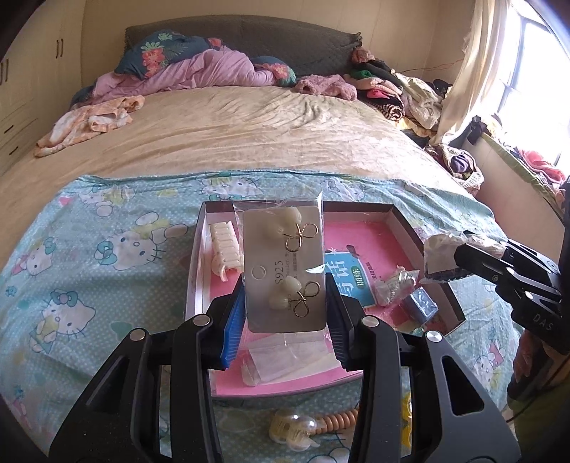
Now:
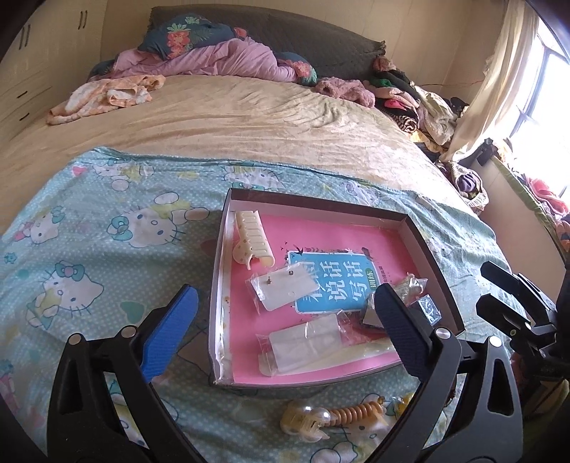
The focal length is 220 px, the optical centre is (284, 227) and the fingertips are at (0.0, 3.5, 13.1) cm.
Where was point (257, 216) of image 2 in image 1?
[230, 227]
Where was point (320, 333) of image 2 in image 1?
[301, 339]
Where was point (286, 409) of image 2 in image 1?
[273, 417]
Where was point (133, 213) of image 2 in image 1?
[116, 237]
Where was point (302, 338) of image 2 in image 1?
[282, 345]
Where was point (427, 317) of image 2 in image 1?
[422, 310]
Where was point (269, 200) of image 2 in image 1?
[244, 209]
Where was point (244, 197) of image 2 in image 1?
[219, 208]
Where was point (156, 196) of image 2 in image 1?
[137, 217]
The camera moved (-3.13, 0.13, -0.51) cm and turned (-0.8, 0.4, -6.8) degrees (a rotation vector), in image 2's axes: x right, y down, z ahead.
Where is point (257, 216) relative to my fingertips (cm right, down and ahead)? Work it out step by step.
In image 1: (230, 227)
Lens distortion: small
Corrected for the turn = (230, 227) rotated by (0.8, -0.4, 6.8) degrees = (229, 217)
Disparity in x = 229 - 257 = -28 px
Pixels from centre = 229 - 284 = -55 px
Depth = (focal length * move right - pixels from centre * move ahead) / disparity = (220 * (-3.13) - (-55) * (-0.51)) / (-28) = (-688.6 - 28.05) / (-28) = -716.65 / (-28) = 25.6 cm
Right of the camera = (x - centre x) * depth / focal length = (257 - 284) * 25.6 / 220 = -3.1 cm
Down from the camera = (y - centre y) * depth / focal length = (216 - 227) * 25.6 / 220 = -1.3 cm
From the fingertips = (right, down, depth) - fingertips = (-3.1, -1.3, 25.6) - (0.0, 3.5, 13.1) = (-3.1, -4.8, 12.5) cm
Would the fingertips close on that exact spot? no
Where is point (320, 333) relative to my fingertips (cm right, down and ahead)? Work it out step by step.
In image 1: (301, 339)
Lens distortion: too large to triangulate
Estimated depth: about 18.6 cm
Right of the camera: about 3.3 cm
Down from the camera: about 9.9 cm
From the fingertips = (right, down, depth) - fingertips = (3.3, 9.9, 18.6) - (0.0, 3.5, 13.1) = (3.3, 6.4, 5.5) cm
Would the fingertips close on that exact spot? no
